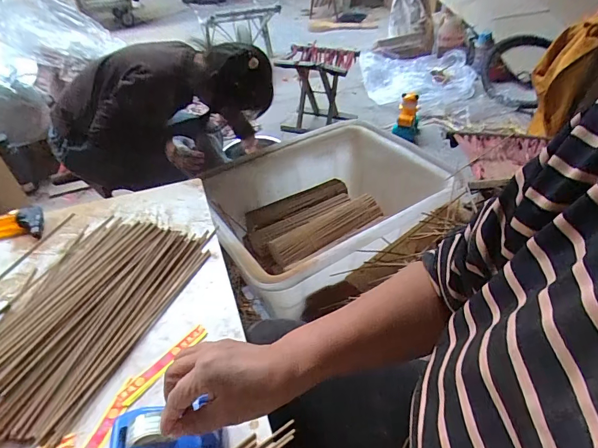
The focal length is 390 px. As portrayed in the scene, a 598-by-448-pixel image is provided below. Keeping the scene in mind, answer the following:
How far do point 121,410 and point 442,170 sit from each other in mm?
906

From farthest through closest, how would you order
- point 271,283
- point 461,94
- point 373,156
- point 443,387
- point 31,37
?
point 461,94 > point 31,37 > point 373,156 > point 271,283 > point 443,387

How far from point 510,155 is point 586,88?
1.892 feet

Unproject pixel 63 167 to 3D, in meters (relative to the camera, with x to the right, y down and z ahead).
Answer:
(-0.636, -0.153, 1.046)

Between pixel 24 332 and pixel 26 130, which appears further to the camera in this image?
pixel 26 130

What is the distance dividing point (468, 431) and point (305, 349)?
158 millimetres

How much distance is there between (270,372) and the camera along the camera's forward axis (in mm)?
323

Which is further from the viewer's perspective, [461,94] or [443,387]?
[461,94]

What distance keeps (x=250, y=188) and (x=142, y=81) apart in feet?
1.16

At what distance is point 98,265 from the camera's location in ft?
1.83

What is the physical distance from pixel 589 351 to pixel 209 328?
418 mm

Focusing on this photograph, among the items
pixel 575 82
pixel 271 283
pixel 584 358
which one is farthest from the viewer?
pixel 575 82

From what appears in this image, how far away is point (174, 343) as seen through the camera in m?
0.49

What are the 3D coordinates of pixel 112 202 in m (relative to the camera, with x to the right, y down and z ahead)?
(-0.347, -0.041, 0.724)

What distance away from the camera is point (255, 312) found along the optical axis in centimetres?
101.9

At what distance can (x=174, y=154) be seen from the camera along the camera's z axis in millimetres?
919

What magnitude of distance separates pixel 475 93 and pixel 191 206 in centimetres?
169.2

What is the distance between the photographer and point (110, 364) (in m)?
0.47

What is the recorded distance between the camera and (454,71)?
78.73 inches

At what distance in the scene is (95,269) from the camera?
0.55 m

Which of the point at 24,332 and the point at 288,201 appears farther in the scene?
the point at 288,201

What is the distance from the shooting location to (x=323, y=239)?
0.97 meters

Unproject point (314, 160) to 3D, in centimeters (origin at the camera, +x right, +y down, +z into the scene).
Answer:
(4.4, -17.8, 109.1)
